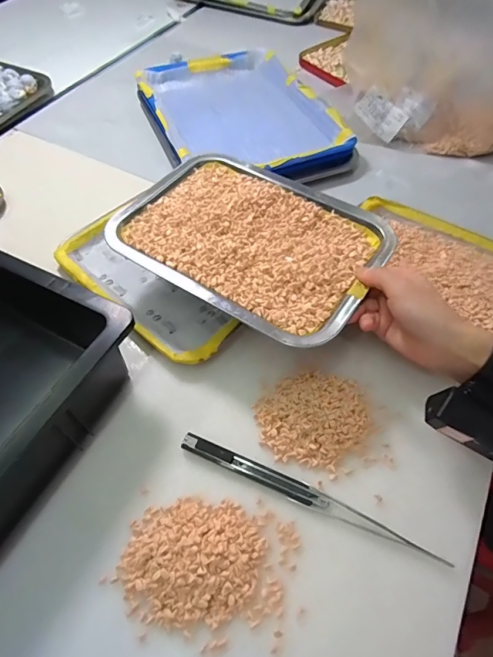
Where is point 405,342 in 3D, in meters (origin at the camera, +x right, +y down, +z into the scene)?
(0.140, 0.013, 0.351)

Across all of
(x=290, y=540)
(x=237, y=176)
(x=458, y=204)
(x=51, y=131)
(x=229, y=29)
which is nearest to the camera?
(x=290, y=540)

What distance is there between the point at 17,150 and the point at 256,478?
61.6 cm

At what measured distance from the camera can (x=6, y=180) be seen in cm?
59.1

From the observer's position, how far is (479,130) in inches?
24.27

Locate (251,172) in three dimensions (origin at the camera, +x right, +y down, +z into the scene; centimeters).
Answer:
(0.6, -18.2, 46.8)

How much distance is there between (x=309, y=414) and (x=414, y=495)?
0.360 feet

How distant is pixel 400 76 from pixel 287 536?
25.67 inches

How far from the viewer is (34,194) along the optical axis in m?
0.58

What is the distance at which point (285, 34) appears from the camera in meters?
0.85

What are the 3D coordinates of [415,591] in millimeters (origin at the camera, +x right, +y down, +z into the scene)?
(130, 202, 308)

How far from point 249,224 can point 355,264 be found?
121mm

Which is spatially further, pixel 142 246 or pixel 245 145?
pixel 245 145

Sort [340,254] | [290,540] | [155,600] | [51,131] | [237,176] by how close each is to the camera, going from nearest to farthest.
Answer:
[155,600] < [290,540] < [340,254] < [237,176] < [51,131]

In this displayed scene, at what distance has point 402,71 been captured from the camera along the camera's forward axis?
604 mm

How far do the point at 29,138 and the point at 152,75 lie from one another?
0.750 feet

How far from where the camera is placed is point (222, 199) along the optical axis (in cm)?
43.9

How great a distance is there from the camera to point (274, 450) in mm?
360

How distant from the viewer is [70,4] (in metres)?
0.89

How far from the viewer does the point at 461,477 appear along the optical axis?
13.72 inches

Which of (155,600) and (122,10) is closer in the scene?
(155,600)

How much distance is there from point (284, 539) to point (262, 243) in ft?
0.90

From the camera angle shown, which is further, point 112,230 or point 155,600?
point 112,230
